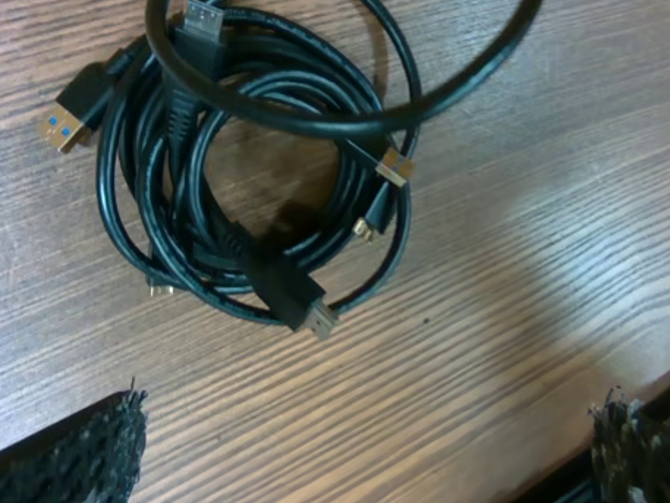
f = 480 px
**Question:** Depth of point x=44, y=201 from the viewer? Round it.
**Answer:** Depth: 0.18 m.

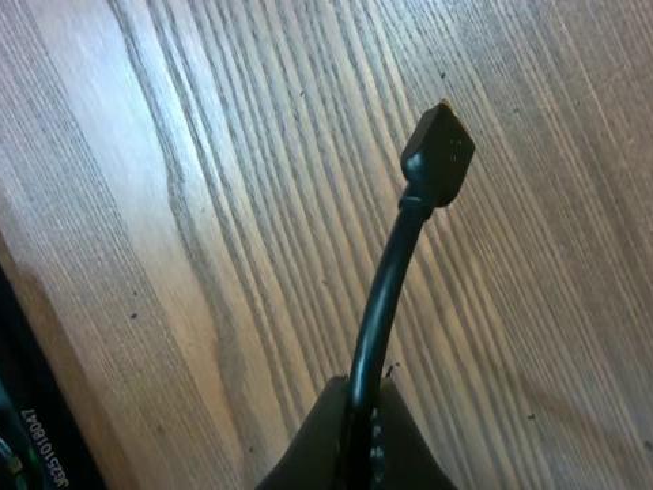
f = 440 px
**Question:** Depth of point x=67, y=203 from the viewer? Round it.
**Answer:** Depth: 0.24 m.

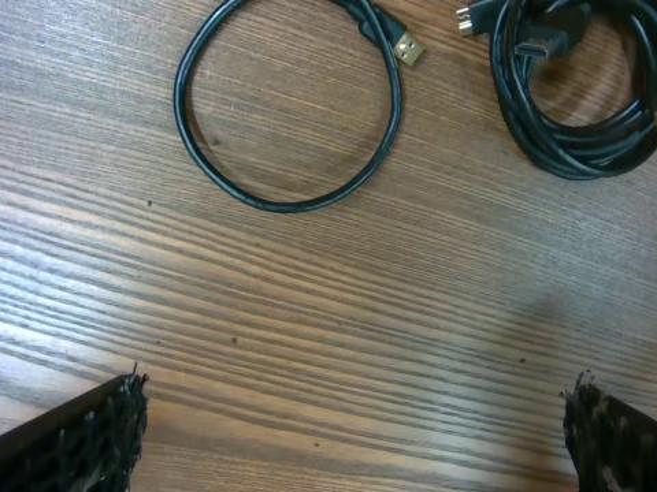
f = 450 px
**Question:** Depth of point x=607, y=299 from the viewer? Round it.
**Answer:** Depth: 0.27 m.

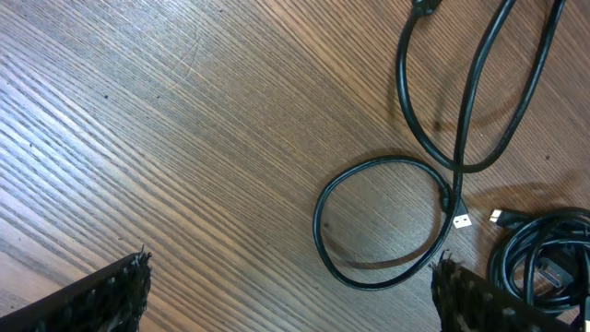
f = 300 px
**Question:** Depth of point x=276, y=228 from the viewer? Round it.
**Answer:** Depth: 0.23 m.

